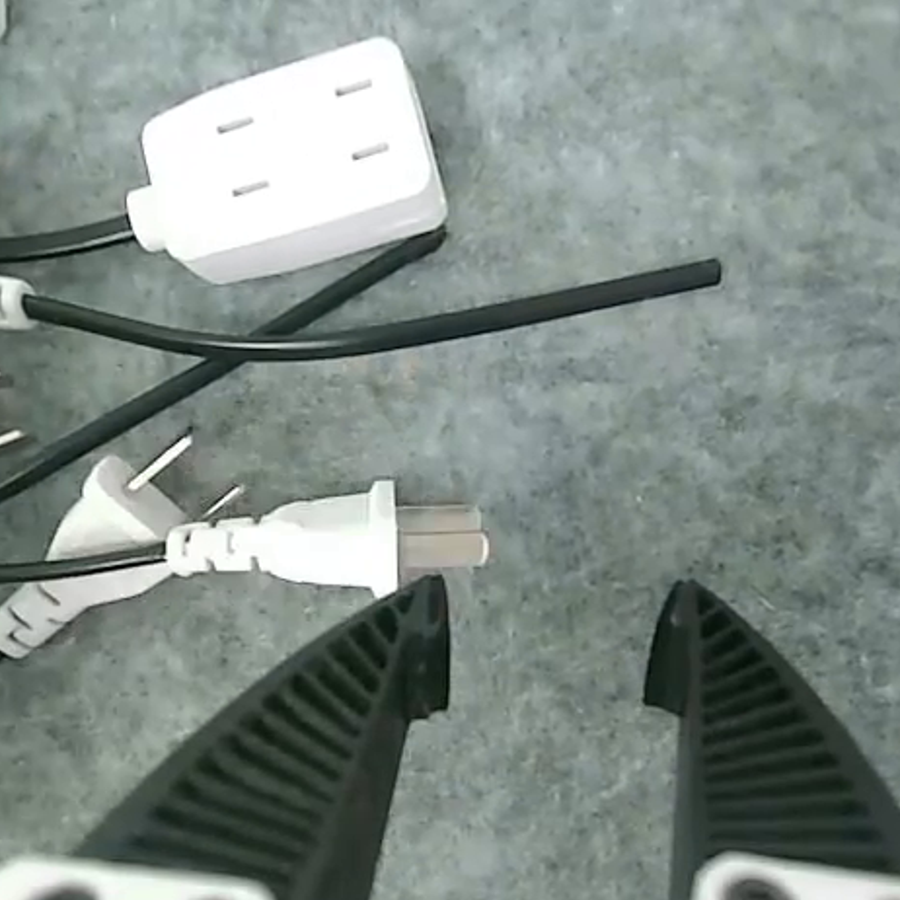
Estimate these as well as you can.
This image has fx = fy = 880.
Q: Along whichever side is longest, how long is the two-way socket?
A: roughly 0.058 m
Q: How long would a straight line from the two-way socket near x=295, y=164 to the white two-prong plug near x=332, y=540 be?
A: roughly 0.065 m
